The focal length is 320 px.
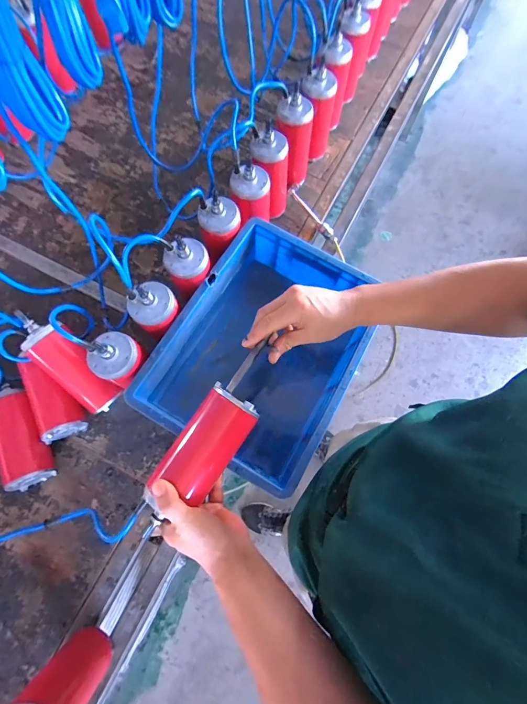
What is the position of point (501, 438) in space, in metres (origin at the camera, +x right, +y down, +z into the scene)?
(0.172, 0.062, 0.234)

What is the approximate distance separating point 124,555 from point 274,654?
1.154ft

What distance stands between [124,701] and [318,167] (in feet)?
5.840

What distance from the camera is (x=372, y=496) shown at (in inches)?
12.99

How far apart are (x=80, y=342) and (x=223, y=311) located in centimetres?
28.6

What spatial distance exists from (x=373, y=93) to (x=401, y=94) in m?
1.210

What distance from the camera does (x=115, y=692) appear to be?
1091mm

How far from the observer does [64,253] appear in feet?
2.412

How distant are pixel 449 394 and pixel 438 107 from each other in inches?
63.58

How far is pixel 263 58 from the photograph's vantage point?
887 mm

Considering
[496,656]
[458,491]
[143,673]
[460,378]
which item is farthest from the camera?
[460,378]

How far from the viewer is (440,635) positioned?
19.4cm

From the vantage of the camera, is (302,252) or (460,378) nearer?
(302,252)

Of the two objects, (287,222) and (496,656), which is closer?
(496,656)

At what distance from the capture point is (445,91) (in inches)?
74.97

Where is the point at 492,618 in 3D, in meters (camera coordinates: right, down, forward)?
(0.123, 0.143, 0.173)

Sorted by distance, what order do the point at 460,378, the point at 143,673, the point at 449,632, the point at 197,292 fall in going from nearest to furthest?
the point at 449,632 → the point at 197,292 → the point at 143,673 → the point at 460,378

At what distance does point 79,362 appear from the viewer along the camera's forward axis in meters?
0.575

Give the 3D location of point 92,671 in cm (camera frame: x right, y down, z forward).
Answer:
(-26.3, 49.2, 49.9)

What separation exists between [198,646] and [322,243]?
1423 millimetres

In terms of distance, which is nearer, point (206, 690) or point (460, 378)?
point (206, 690)

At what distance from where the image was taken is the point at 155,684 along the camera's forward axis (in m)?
1.103

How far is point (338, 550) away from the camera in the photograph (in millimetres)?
337
